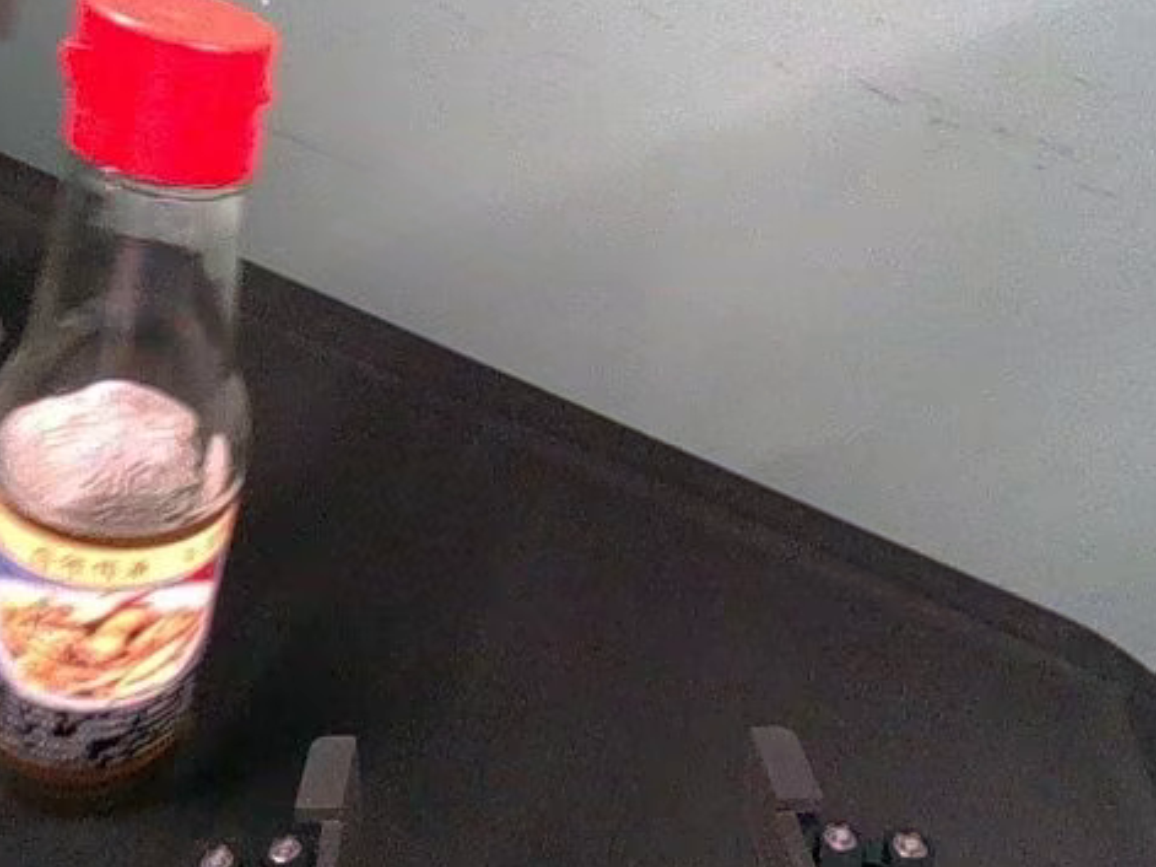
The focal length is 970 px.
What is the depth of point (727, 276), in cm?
70.3
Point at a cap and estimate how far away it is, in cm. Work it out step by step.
Position in the image: (163, 60)
Opposite edges: (62, 60), (263, 105)
Apparent size = sqrt((263 - 62)^2 + (105 - 60)^2) = 206 px
Actual size ≈ 2.9 cm
Distance from the camera = focal length * actual size / apparent size = 970 * 2.9 / 206 = 13.7 cm
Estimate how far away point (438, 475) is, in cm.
36.8
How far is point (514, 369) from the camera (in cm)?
78.7
